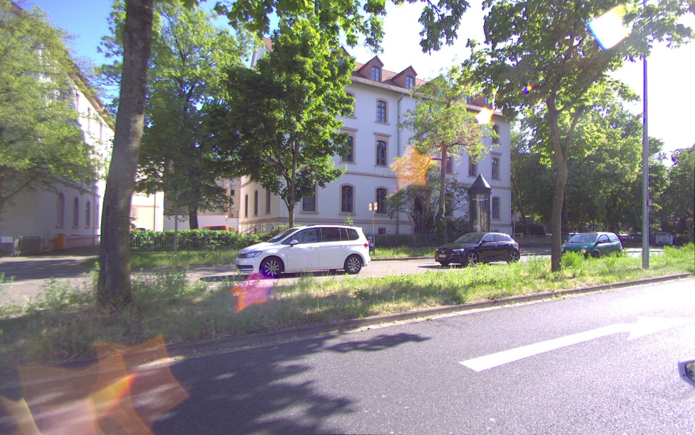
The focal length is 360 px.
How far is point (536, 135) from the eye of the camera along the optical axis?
9617mm

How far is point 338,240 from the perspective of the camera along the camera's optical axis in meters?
11.7

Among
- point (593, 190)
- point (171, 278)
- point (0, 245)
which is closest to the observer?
point (171, 278)

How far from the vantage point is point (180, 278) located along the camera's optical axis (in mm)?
5768

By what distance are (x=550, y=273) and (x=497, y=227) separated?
31968 millimetres

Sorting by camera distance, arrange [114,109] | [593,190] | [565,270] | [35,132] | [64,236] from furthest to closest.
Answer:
[593,190] → [64,236] → [35,132] → [565,270] → [114,109]

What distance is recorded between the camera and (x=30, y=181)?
20.5m

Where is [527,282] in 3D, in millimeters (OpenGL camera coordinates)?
(4054, -1368, -8142)

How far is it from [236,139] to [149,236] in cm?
808

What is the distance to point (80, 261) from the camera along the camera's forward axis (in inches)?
585

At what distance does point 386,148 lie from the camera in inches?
1273

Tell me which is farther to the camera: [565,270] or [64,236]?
[64,236]

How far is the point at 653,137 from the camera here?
40.4 metres

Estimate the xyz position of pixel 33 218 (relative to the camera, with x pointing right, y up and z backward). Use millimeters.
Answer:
(-18456, 117, -20797)

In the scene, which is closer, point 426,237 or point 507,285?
point 507,285

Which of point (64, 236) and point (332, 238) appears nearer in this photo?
point (332, 238)

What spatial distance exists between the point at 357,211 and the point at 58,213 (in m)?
21.9

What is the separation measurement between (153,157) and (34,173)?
9.90 m

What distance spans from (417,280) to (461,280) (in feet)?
3.74

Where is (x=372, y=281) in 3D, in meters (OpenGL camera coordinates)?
(0.51, -1.32, -7.99)

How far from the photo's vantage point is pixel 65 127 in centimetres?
1752

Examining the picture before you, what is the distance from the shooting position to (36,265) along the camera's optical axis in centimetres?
1350

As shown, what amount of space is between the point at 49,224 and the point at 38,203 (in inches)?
89.1
